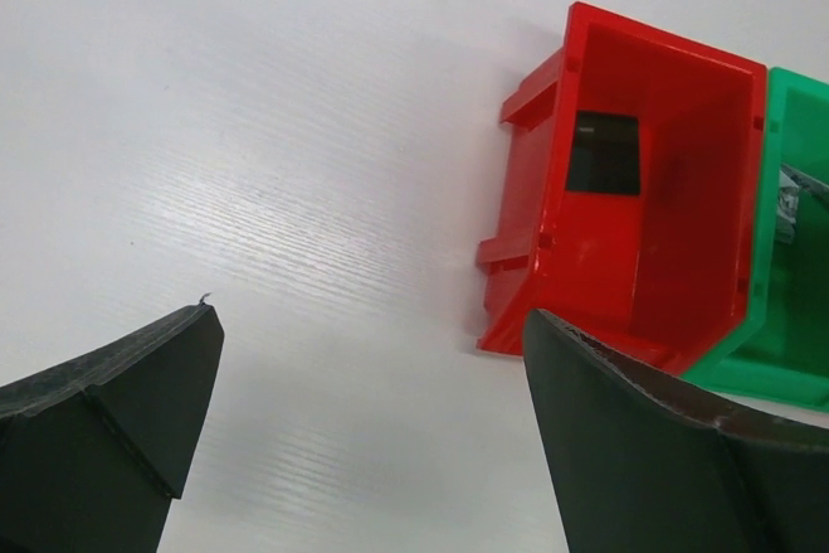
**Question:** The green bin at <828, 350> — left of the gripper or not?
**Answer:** Nope

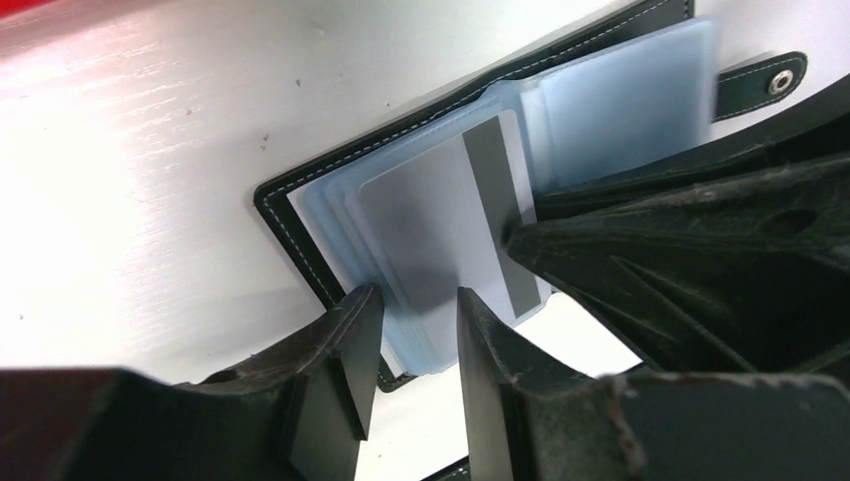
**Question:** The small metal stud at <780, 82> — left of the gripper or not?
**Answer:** Nope

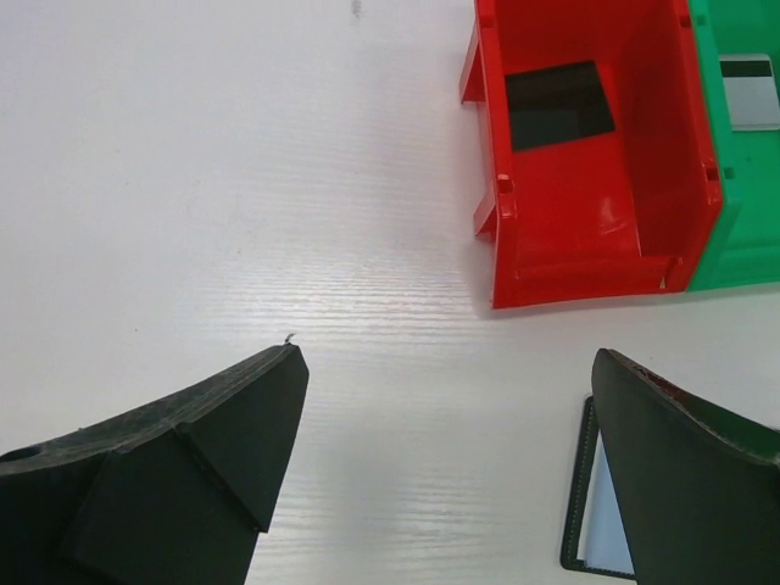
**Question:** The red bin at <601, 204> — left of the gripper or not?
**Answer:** Nope

